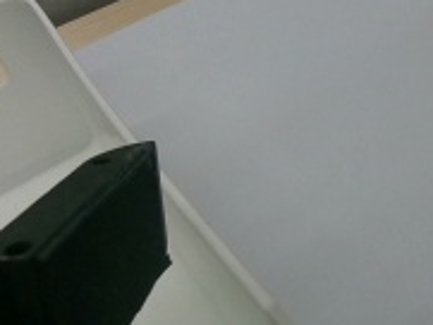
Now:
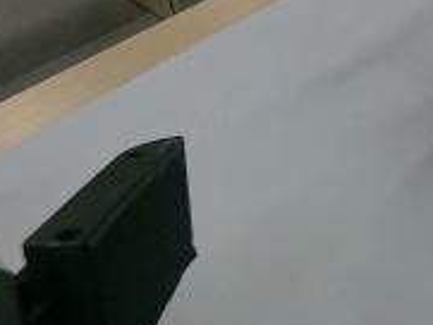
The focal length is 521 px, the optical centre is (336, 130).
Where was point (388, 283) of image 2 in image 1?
[409, 138]
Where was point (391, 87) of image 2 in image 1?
[415, 3]
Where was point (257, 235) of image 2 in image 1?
[296, 107]
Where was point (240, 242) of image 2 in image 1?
[281, 111]
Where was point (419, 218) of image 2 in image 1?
out of view
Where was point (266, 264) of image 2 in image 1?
[304, 126]
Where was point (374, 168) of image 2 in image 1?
[399, 61]
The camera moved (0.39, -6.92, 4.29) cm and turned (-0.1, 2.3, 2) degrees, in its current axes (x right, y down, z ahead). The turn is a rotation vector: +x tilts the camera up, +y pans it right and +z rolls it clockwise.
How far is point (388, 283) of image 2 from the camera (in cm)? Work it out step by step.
Match in image 1: (409, 138)
Lens distortion: small
Without the rotation = (409, 138) rotated by (0.1, -2.3, -2) degrees = (388, 135)
Shift in y = 135 - 283 = -148 px
Pixels from centre = 135 - 130 = 5 px
Depth = (focal length * move down - pixels from centre * move ahead) / shift = (521 * (-6.92) - 5 * 4.29) / (-148) = (-3605.32 - 21.45) / (-148) = -3626.77 / (-148) = 24.5 cm
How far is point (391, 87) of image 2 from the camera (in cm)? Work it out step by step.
Match in image 1: (415, 3)
Lens distortion: small
Without the rotation = (415, 3) rotated by (0.1, -2.3, -2) degrees = (389, 0)
Shift in y = 0 - 87 = -87 px
Pixels from centre = 0 - 130 = -130 px
Depth = (focal length * move down - pixels from centre * move ahead) / shift = (521 * (-6.92) - (-130) * 4.29) / (-87) = (-3605.32 - (-557.7)) / (-87) = -3047.62 / (-87) = 35.0 cm
